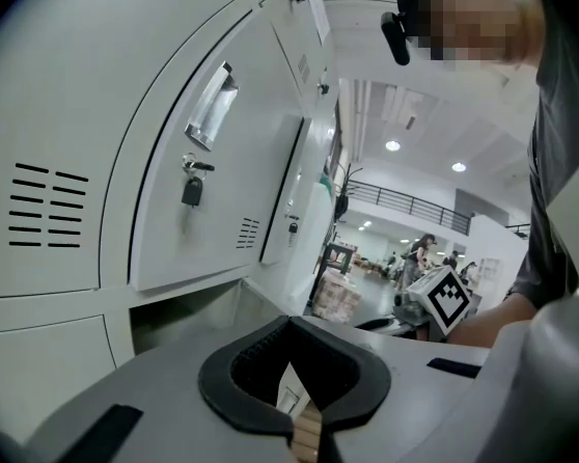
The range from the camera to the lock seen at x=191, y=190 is 12.9 centimeters.
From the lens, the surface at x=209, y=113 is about 14.3 centimeters away.
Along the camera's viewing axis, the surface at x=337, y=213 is 169.2 centimeters out.
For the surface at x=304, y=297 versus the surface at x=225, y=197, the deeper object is the surface at x=304, y=297.
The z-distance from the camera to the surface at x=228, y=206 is 23.1 centimeters.
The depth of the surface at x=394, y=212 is 534.1 centimeters.
